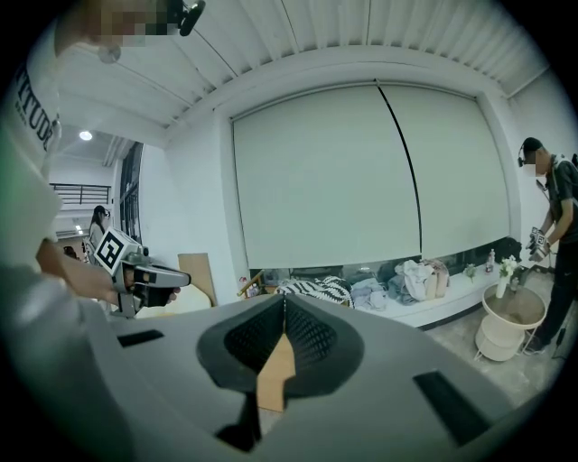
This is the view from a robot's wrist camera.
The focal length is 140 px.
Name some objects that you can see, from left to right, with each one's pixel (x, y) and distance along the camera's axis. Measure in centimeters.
cream chair: [191, 299]; 129.0 cm
tan wooden board: [197, 265]; 142.6 cm
white roller blind: [324, 178]; 115.6 cm
black white striped cloth: [334, 289]; 77.7 cm
grey folded clothing: [368, 293]; 105.4 cm
grey folded clothing: [397, 290]; 98.7 cm

